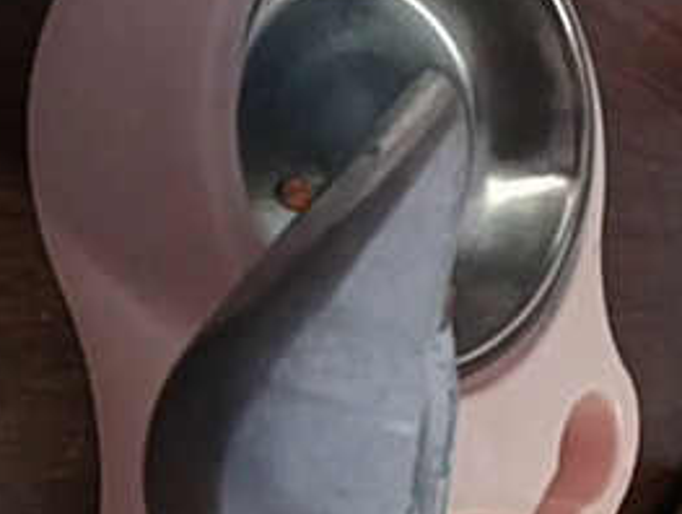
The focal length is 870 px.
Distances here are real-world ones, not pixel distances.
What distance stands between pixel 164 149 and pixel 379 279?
74mm

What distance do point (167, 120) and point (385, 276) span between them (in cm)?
7.5

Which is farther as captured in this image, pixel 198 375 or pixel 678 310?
pixel 678 310

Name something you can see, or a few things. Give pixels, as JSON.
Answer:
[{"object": "steel cup", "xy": [439, 53]}]

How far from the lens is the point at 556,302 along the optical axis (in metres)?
0.230

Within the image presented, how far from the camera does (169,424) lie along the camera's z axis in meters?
0.084

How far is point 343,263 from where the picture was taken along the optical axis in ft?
0.317

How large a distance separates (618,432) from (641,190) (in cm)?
14.6

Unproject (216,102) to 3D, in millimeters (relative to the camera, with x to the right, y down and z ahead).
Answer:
(-23, -28, 156)

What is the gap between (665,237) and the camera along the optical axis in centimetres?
38.1

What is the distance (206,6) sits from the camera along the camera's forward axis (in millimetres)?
156

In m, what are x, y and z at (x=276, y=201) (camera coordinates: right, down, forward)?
(-0.016, -0.014, 0.214)

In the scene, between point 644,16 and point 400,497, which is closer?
point 400,497

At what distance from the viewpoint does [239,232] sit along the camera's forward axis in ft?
0.521

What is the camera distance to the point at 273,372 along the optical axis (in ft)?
0.285

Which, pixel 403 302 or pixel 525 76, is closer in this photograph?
pixel 403 302

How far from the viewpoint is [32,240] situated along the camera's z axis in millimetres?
183
